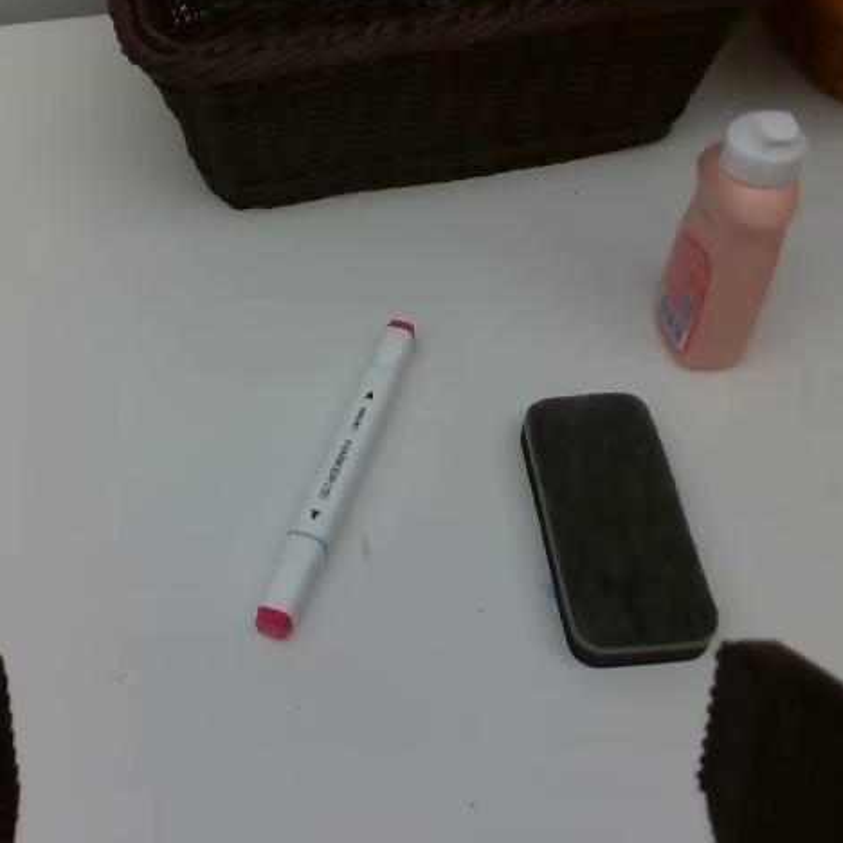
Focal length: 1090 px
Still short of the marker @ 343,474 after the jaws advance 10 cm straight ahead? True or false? true
